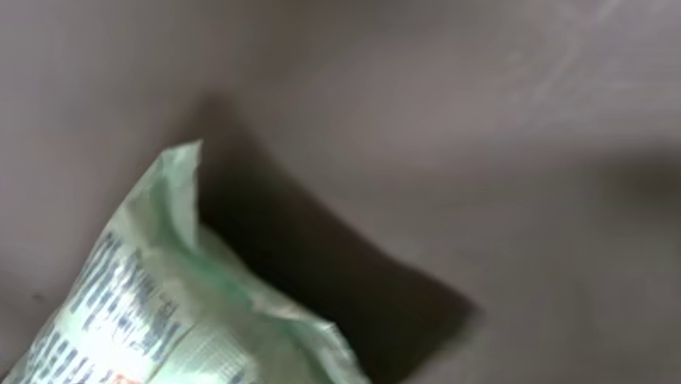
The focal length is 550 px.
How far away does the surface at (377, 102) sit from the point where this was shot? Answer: 11.4 cm.
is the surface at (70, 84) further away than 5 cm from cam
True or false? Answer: True.
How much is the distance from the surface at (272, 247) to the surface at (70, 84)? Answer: 5.8 cm.
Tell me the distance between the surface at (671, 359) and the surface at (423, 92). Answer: 8.0 cm.
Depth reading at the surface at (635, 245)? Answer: 11.0 cm.
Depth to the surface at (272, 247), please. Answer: 12.8 cm.
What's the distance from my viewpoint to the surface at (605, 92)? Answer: 10.4 cm.
